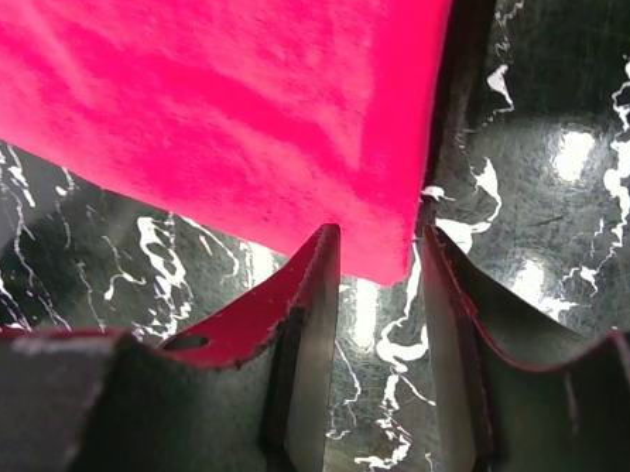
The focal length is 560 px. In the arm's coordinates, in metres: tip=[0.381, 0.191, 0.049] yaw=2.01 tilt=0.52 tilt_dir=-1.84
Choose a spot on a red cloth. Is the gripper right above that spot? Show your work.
Red cloth: pixel (192, 9)
Going straight down, the gripper lands at: (408, 192)
Gap right in the picture ≈ -0.071 m
Gap up in the picture ≈ 0.048 m
Picture right, in the arm's axes = (cos(yaw), sin(yaw)) = (cos(2.01), sin(2.01)) = (-0.425, 0.905)
Picture up, in the arm's axes = (-sin(yaw), cos(yaw)) = (-0.905, -0.425)
Move = gap right * picture right + gap up * picture up = -0.071 * (-0.425, 0.905) + 0.048 * (-0.905, -0.425) = (-0.013, -0.085) m
Goal = tip + move = (0.381, 0.191) + (-0.013, -0.085) = (0.368, 0.106) m
Length of the move = sqrt((-0.013)^2 + (-0.085)^2) = 0.086 m
Lined up (within 0.02 m)? 0.086 >= 0.02, so no
